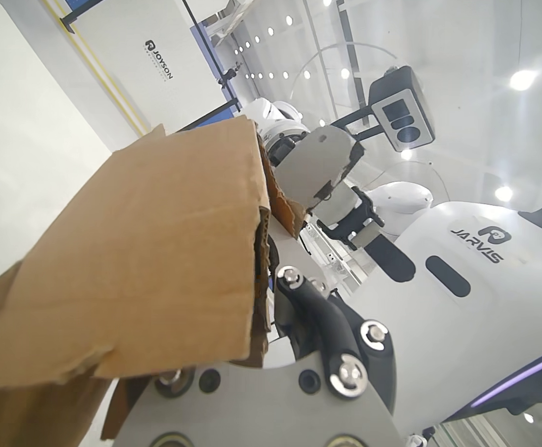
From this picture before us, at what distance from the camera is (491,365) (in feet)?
0.837

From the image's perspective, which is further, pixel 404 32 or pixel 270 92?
pixel 270 92

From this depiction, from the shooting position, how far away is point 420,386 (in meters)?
0.299

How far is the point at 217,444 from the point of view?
48 mm

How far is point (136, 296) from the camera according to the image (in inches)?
2.42

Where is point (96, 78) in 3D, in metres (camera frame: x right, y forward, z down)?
(-1.827, 2.228, -1.516)

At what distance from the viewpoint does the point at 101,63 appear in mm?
2230

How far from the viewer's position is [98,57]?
2.193m

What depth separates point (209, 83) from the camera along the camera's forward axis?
8.533ft

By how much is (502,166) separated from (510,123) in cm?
68.8

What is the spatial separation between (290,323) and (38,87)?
0.593m

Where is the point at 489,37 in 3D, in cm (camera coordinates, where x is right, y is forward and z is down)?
(295.4, 283.7, -249.3)

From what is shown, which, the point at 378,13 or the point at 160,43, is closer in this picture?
the point at 160,43

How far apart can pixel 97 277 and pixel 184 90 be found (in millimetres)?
3109

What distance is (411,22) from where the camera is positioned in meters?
3.528

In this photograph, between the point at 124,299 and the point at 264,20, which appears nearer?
the point at 124,299

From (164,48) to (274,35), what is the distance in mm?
5453
